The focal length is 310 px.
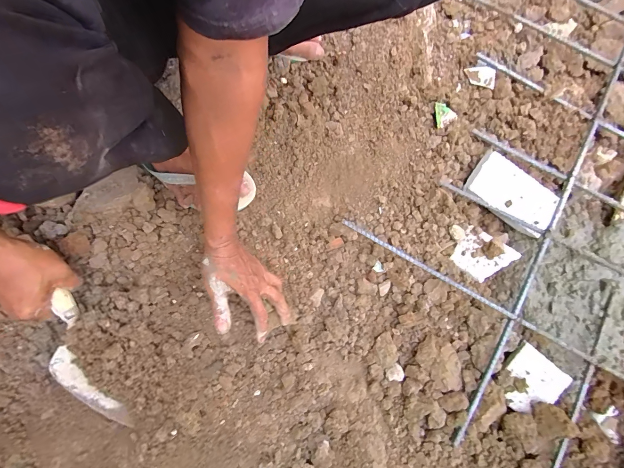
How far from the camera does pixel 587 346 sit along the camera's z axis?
622 mm

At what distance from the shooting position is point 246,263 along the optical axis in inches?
18.19

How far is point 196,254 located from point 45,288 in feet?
0.628

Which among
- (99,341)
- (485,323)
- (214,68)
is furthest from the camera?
(485,323)

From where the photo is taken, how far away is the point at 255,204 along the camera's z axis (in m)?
0.579

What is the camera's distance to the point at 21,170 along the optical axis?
143 mm

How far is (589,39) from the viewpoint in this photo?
30.68 inches

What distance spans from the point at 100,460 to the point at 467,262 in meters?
0.705

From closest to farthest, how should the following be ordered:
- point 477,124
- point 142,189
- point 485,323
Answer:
1. point 142,189
2. point 485,323
3. point 477,124

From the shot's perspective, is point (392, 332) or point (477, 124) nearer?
point (392, 332)

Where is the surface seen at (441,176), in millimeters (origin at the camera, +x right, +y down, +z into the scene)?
(288, -129, 692)

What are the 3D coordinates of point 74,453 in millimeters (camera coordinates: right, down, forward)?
(-324, 299, 422)

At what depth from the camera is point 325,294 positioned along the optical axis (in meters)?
0.605

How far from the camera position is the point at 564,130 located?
0.700 m

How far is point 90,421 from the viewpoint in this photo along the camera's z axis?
445mm

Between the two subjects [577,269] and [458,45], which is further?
[458,45]

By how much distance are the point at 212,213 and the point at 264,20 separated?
230mm

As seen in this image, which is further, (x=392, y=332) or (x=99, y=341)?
(x=392, y=332)

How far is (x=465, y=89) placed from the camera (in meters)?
0.748

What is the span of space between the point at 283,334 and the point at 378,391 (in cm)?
22.8

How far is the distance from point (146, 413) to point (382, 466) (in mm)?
385

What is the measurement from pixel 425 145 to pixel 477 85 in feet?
0.673

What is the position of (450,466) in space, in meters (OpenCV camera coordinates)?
(0.262, 0.440, 0.587)
